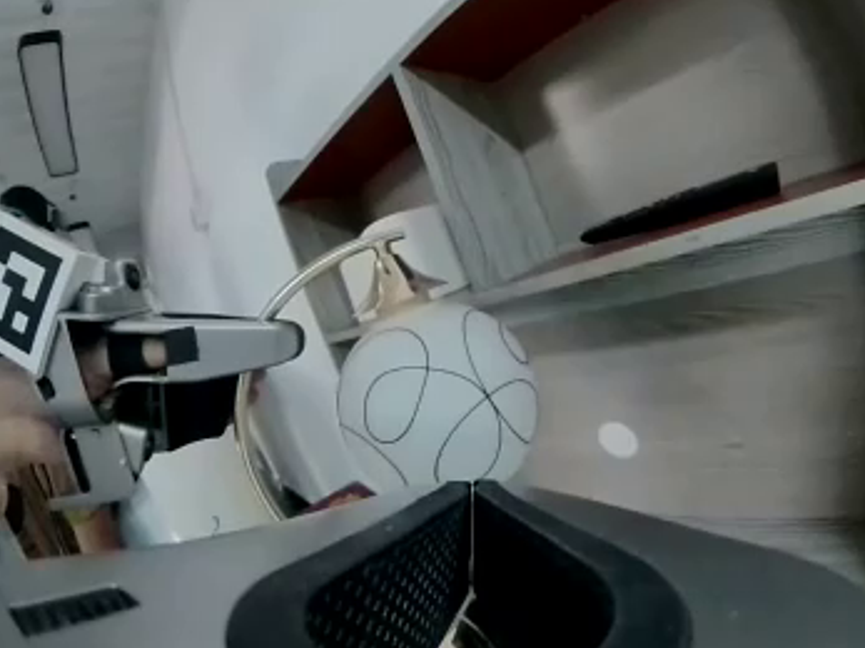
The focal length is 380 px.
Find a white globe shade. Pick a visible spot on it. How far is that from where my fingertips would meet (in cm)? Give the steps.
Where the fingertips would meet: pixel (465, 468), depth: about 10.7 cm
White globe shade: pixel (434, 387), depth: about 19.8 cm
Ahead = object depth - fingertip depth = 19.8 - 10.7 = 9.1 cm
Right of the fingertips: about -2.2 cm
Down from the fingertips: about -0.1 cm
Distance = sqrt(ahead^2 + right^2 + down^2) = sqrt(9.1^2 + (-2.2)^2 + (-0.1)^2) = 9.4 cm
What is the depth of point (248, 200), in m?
0.90
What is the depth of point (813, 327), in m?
0.27
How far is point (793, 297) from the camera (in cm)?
27.1
